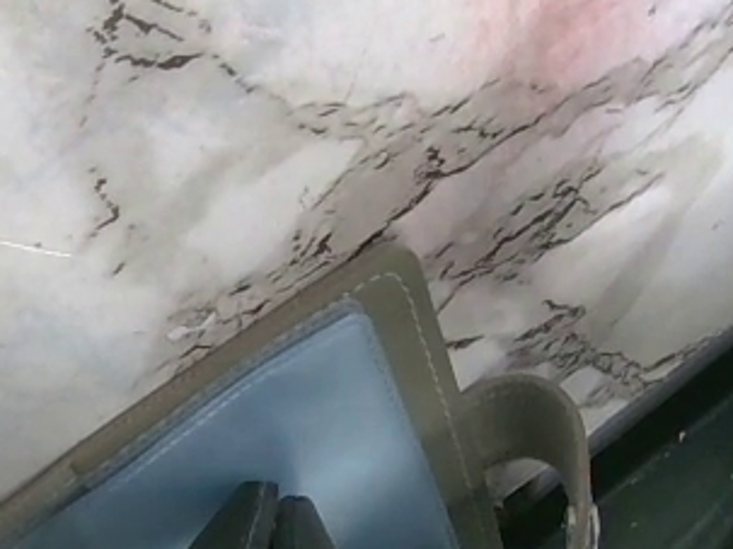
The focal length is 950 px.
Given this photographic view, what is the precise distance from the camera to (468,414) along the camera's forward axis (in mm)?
173

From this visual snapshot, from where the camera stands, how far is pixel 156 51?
11.0cm

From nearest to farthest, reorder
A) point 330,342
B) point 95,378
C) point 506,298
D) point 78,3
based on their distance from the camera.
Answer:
point 78,3
point 95,378
point 330,342
point 506,298

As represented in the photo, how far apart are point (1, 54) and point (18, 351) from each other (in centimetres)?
3.6

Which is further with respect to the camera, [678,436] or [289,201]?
[678,436]

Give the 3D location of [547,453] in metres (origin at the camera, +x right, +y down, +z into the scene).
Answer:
(0.035, 0.035, 0.182)

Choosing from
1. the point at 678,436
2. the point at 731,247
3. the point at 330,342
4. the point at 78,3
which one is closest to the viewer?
the point at 78,3

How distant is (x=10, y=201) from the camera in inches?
4.21

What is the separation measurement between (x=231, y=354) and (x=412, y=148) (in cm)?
3.9

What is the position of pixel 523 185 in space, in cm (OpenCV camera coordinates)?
(2.5, -1.4, 15.6)

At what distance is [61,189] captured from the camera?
0.361ft

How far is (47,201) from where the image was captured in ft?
0.359

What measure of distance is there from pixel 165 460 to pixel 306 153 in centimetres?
4.8

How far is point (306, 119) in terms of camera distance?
0.126 meters

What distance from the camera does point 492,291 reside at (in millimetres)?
164

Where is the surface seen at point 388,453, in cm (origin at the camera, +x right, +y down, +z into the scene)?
(0.4, 3.1, 16.1)

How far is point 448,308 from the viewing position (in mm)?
159

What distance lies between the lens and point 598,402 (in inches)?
7.86

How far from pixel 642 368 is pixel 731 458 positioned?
0.224 ft

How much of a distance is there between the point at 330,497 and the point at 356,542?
0.015m

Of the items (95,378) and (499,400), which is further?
(499,400)

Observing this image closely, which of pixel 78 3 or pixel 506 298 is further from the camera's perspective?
pixel 506 298
